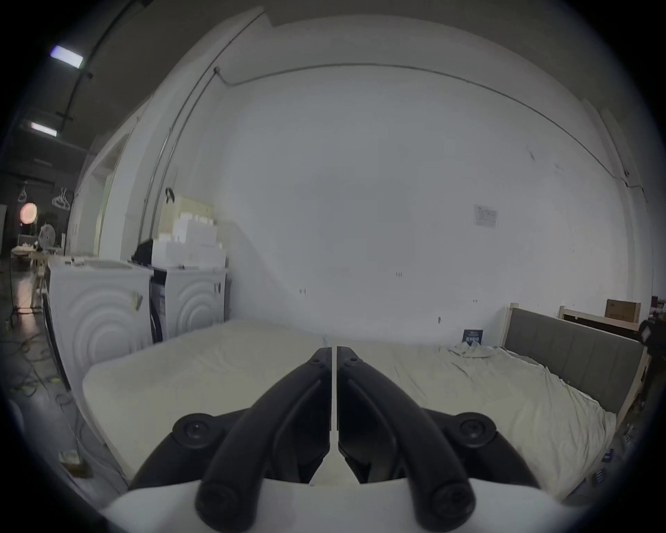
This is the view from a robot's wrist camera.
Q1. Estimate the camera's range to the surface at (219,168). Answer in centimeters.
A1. about 156.0 cm

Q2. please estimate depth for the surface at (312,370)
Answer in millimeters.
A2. about 80 mm

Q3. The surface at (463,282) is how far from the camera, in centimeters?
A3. about 119.5 cm

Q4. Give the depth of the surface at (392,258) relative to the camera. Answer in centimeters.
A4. about 128.4 cm

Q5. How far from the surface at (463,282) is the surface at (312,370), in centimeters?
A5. about 144.9 cm

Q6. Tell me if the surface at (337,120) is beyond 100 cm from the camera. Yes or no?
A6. yes

